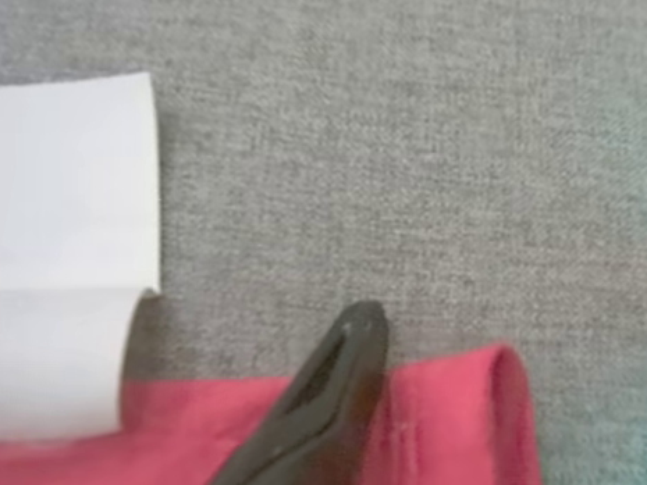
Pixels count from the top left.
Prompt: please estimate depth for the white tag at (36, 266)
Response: roughly 10.8 cm

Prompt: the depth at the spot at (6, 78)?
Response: roughly 12.1 cm

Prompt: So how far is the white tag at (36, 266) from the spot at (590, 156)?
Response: roughly 8.4 cm

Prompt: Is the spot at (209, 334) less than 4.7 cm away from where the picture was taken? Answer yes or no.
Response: no

